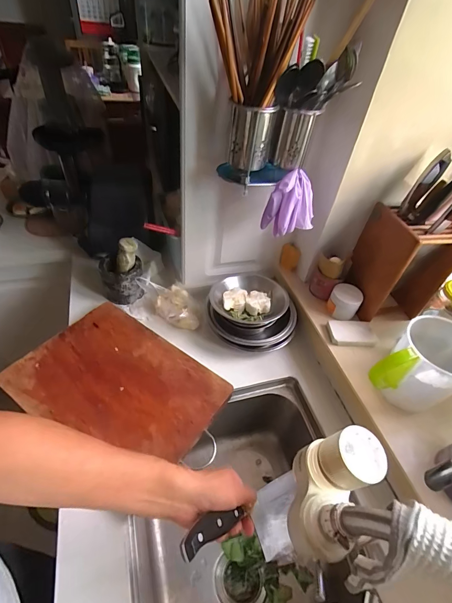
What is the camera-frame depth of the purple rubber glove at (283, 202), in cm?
60.8
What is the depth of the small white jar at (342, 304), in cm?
73.1
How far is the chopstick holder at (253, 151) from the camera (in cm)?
54.5
